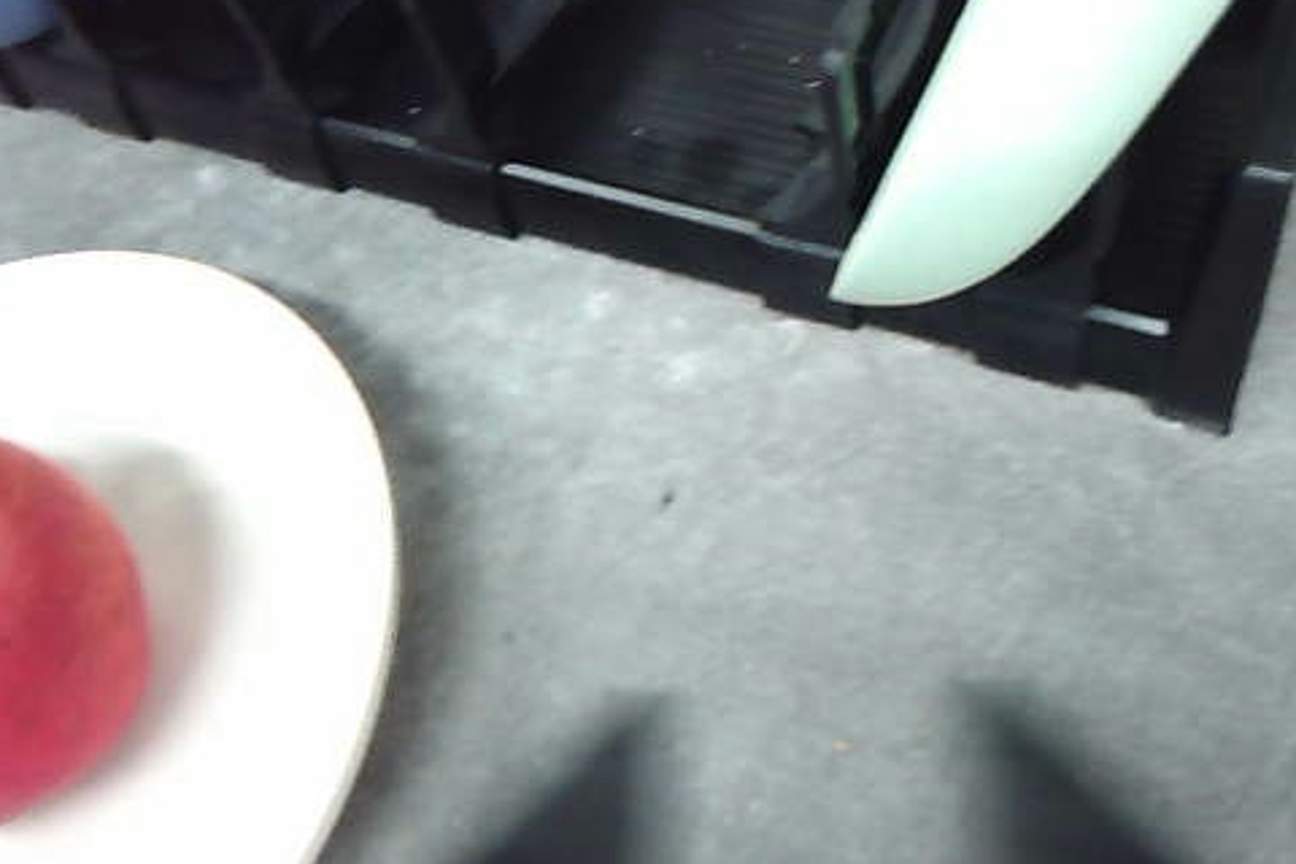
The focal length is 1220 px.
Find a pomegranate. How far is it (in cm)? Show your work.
Location: (36, 611)
Endpoints: (36, 457), (36, 800)
Size in pixels = 800 − 457 = 343 px
Physical size ≈ 6.4 cm
Depth = focal length × physical size / size in pixels = 1220 × 6.4 / 343 = 22.8 cm
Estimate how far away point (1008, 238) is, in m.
0.175
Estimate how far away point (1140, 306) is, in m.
0.246
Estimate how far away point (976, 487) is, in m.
0.254
